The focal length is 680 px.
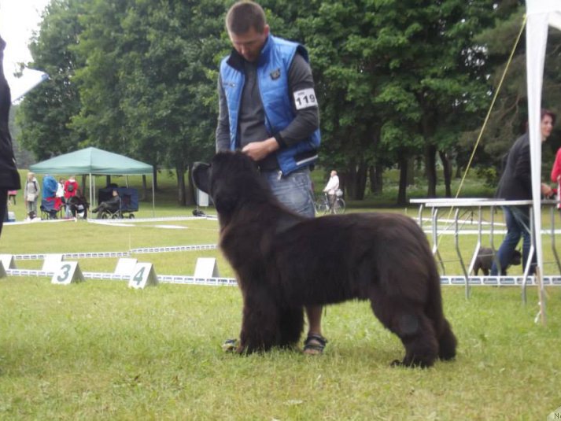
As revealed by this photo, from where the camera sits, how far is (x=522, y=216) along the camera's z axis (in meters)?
7.26

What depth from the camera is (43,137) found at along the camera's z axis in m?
46.2

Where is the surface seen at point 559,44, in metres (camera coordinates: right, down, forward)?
(2.78, -1.66, 6.76)

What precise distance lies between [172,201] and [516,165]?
119 feet

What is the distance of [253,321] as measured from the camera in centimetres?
421

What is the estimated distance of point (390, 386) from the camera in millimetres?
3490

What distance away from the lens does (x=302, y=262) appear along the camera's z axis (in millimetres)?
4005

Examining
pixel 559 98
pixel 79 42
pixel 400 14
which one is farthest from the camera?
pixel 79 42

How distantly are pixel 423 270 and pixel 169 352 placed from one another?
1.76 m

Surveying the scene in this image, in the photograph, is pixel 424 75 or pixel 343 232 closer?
pixel 343 232

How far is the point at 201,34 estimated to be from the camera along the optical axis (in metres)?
35.0

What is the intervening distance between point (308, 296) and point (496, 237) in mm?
11417

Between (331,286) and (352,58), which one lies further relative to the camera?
(352,58)

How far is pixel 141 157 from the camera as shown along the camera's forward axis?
122 ft

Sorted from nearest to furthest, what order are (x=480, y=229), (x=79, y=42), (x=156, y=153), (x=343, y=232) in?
(x=343, y=232) < (x=480, y=229) < (x=156, y=153) < (x=79, y=42)

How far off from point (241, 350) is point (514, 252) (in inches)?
202

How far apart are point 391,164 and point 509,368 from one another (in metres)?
32.3

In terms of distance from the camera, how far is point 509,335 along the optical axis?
16.2 ft

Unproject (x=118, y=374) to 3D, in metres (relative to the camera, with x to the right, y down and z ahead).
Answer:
(-0.93, 0.94, 3.86)

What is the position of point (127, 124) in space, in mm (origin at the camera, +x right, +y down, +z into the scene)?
(-8500, -4776, 37603)

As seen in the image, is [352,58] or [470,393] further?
[352,58]

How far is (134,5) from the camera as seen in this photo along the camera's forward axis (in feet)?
118

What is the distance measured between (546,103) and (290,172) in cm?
611
